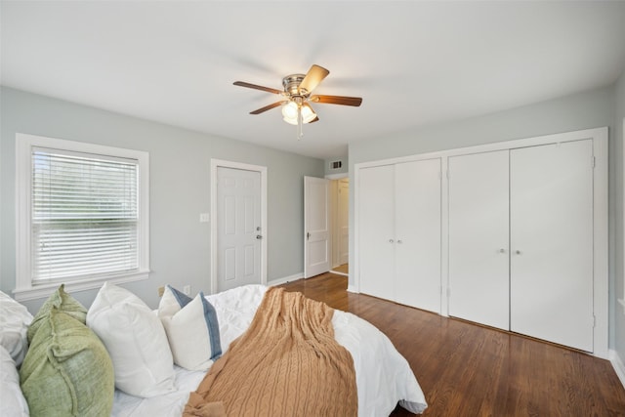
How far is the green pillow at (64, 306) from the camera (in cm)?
119.5
